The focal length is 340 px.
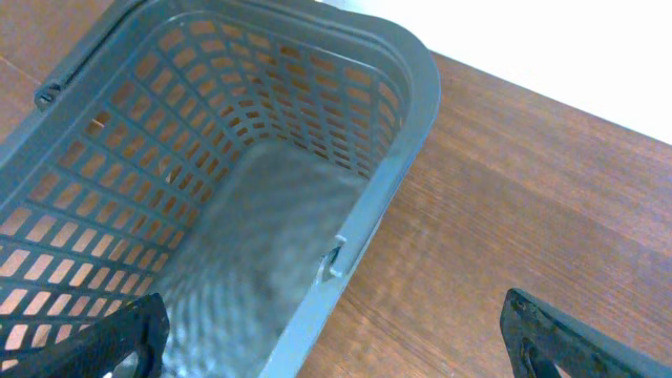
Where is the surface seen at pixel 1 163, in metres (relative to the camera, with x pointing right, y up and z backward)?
(-0.274, 0.022, -0.275)

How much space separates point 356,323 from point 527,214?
271mm

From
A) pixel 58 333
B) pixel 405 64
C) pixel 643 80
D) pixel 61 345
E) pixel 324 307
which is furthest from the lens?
pixel 643 80

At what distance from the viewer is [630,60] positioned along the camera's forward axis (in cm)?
40.8

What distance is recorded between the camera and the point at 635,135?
18.47 inches

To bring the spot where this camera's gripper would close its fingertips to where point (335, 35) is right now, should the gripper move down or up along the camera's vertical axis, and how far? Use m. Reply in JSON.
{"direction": "up", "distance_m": 0.155}

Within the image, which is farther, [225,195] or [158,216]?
[225,195]

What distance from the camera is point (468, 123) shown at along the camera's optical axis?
20.50 inches

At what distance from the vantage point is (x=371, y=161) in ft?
1.338

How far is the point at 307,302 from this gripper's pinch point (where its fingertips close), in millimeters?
105

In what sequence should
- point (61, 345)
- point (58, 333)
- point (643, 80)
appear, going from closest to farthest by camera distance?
point (61, 345) < point (58, 333) < point (643, 80)

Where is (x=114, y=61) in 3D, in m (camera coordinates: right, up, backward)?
(-0.208, 0.120, -0.315)

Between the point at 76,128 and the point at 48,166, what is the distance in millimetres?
41

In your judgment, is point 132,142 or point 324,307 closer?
point 324,307

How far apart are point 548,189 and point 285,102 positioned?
1.218 ft

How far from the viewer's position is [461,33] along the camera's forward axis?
0.521 metres

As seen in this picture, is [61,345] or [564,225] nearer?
[61,345]

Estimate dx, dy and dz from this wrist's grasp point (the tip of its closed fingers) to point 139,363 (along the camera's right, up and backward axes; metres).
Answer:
(-0.049, -0.010, 0.010)

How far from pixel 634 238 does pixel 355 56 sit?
42.5 centimetres

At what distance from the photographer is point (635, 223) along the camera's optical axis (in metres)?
0.430

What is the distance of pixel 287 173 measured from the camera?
50.7 cm

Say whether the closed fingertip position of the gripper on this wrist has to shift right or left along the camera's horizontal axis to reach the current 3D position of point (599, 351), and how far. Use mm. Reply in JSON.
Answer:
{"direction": "right", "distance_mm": 50}

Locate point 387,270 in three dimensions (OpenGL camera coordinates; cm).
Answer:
(6.7, -10.9, -46.1)

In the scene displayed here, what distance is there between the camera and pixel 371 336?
17.12 inches

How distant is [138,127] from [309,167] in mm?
225

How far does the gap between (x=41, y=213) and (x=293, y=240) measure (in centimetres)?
26.8

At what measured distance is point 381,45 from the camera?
0.814 feet
